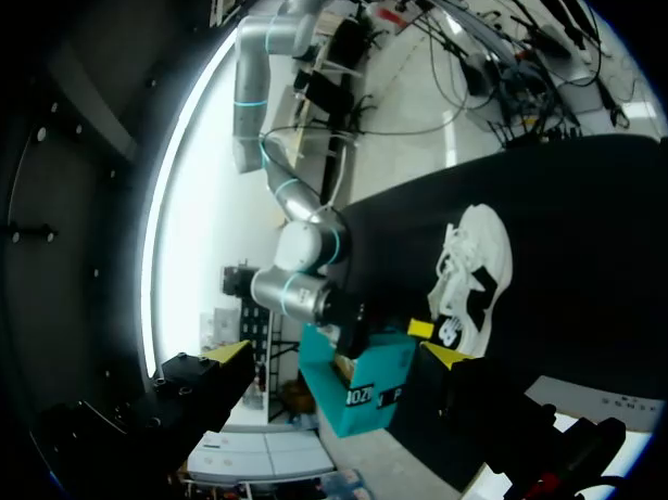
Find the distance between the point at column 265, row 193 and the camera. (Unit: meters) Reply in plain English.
The image puts the point at column 265, row 193 at a depth of 3.13 metres.

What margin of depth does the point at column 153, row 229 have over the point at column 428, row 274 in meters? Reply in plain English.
In this image, the point at column 153, row 229 is behind the point at column 428, row 274 by roughly 1.80 metres.

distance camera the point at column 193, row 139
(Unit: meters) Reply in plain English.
The distance between the camera and the point at column 193, row 139 comes out to 2.65 metres.

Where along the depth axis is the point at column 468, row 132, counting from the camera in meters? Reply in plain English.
Measured from the camera, the point at column 468, row 132 is 1.20 metres away.

